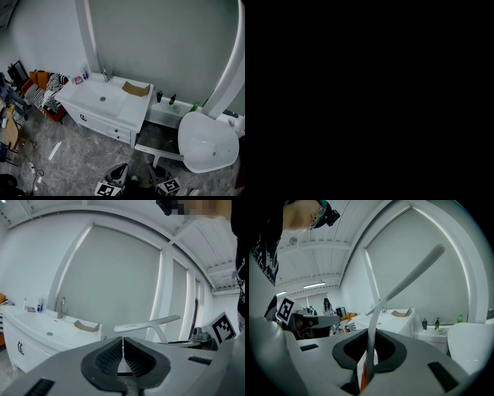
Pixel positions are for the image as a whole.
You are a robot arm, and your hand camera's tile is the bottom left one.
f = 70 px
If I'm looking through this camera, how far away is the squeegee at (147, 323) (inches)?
8.1
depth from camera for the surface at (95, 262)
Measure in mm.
1075
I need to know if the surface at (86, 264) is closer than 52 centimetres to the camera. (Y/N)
N
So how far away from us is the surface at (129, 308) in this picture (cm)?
114.3
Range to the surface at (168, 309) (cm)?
113.7
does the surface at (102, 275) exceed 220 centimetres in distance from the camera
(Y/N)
N
